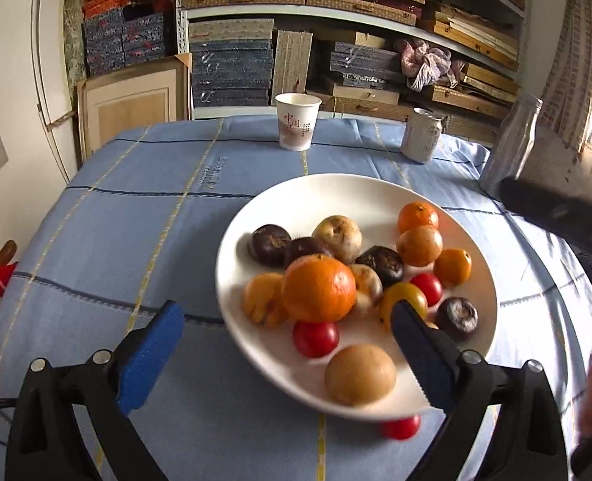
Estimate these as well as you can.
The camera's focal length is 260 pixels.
1. Compared with the surface at x=69, y=270, is the surface at x=418, y=339 closer to the camera? (yes/no)
yes
2. I want to know how far the surface at x=178, y=281 is from the camera. Reply in plain English.
21.8 centimetres, roughly.
3. Okay, the surface at x=497, y=204 versus the surface at x=203, y=298: which one's closer to the camera? Reply in plain English.
The surface at x=203, y=298 is the nearer one.
4. How far is the surface at x=418, y=339 from the surface at x=177, y=173? Reply in plain English.
It's about 36.1 centimetres.
5. what is distance of the surface at x=177, y=173 to the camera
Reply in plain English.
It's roughly 34.0 centimetres from the lens.
6. What is the distance between the camera and the surface at x=134, y=287? Reply in plain English.
Close to 20.7 centimetres.
